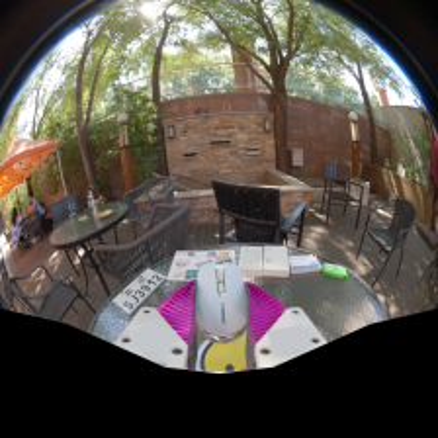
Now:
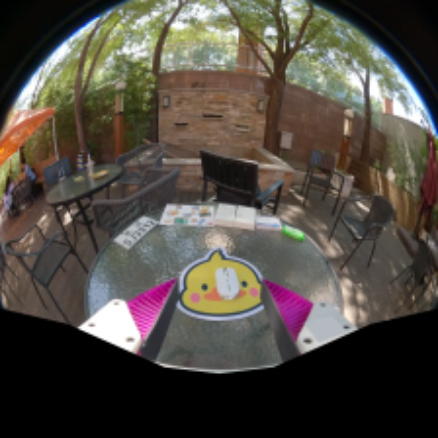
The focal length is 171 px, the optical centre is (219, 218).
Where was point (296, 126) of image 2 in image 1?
[304, 140]
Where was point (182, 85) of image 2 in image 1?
[186, 112]
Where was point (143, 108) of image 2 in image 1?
[149, 140]
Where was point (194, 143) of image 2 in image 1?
[205, 173]
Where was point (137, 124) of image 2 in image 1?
[145, 157]
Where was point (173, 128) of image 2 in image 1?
[182, 159]
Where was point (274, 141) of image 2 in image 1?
[286, 160]
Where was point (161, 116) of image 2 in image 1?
[168, 147]
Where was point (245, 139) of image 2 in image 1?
[256, 163]
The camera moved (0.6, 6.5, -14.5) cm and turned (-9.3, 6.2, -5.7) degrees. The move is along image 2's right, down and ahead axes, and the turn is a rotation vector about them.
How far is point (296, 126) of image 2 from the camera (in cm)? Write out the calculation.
Same point in image 1: (304, 140)
Lens distortion: too large to triangulate
Estimated depth ≈ 374.6 cm
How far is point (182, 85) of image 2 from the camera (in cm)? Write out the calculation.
Same point in image 1: (186, 112)
Lens distortion: too large to triangulate
Estimated depth ≈ 306.2 cm
